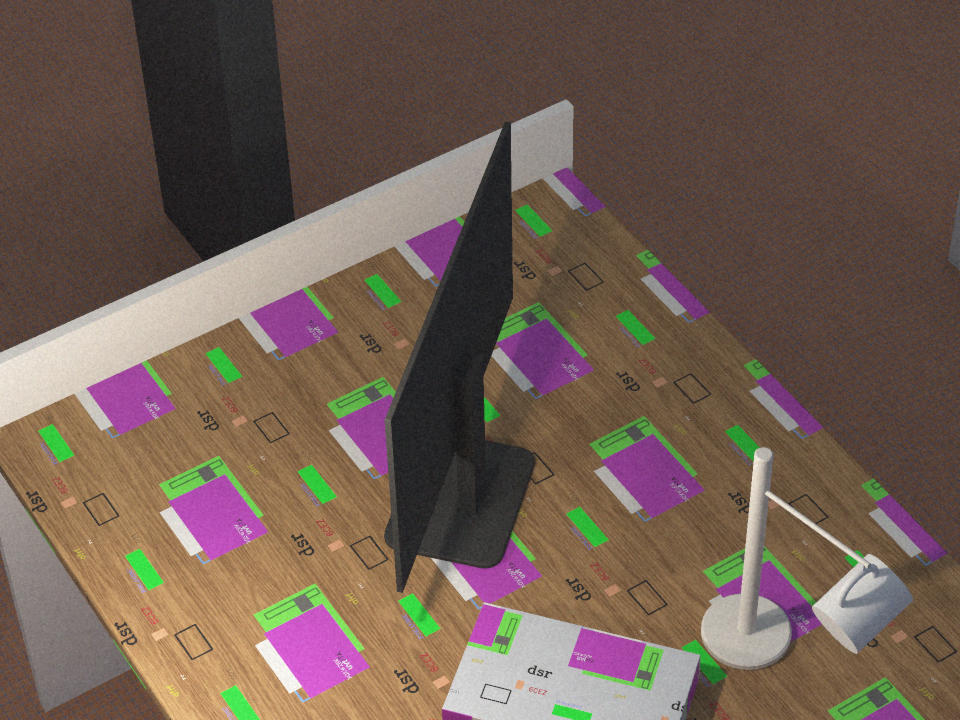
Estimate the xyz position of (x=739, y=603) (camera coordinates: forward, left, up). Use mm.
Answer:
(3336, -350, -328)

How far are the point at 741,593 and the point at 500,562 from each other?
35.5 centimetres

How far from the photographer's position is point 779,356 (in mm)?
4596

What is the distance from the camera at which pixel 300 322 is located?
3.724 metres

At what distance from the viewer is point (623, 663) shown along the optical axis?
10.578 ft

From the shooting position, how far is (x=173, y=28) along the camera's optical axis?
4344 millimetres

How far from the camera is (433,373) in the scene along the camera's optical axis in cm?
313.8

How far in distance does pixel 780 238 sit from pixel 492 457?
145.0 centimetres

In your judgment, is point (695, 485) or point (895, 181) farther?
point (895, 181)

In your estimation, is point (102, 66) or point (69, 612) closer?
point (69, 612)

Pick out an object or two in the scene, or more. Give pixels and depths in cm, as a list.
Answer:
- mug (862,604): 301.1 cm

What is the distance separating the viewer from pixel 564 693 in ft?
10.479

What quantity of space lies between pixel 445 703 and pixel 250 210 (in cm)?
151.0

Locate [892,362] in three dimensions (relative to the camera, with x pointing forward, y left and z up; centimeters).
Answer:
(458.0, -76.3, -0.5)

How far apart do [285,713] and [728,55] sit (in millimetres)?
2352

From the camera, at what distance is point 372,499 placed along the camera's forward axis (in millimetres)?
3489

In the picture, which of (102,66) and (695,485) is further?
(102,66)

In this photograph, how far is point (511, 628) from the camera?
3266 mm
